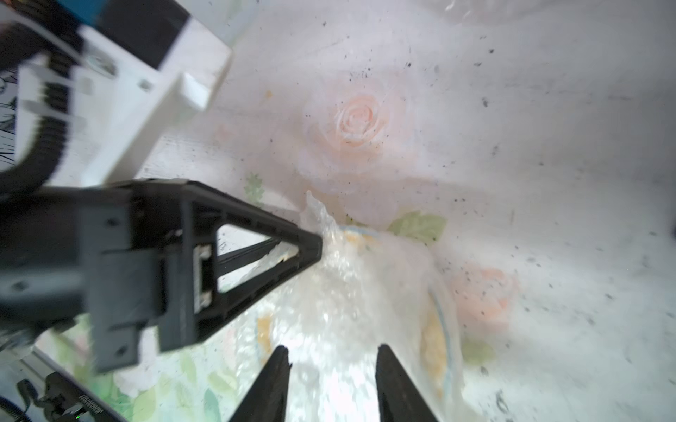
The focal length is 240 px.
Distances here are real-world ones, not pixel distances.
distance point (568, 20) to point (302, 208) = 8.0 inches.
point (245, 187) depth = 8.7 inches.
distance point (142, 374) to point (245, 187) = 10.4 inches.
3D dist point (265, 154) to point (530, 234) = 8.1 inches.
